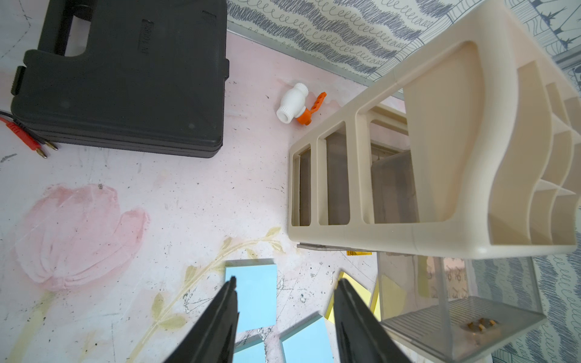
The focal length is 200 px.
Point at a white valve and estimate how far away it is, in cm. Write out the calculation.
Pixel: (291, 109)
Endpoints: (278, 118), (307, 89)
Apparent size = √((307 − 278)² + (118 − 89)²) = 41 px
True size ≈ 7.5 cm
Depth = focal length × true size ÷ apparent size = 200 × 7.5 ÷ 41 = 36.6 cm
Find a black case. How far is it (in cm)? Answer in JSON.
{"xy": [136, 95], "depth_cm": 22.3}
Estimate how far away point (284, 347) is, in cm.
29.3
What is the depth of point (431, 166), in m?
0.152
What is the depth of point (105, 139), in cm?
22.3
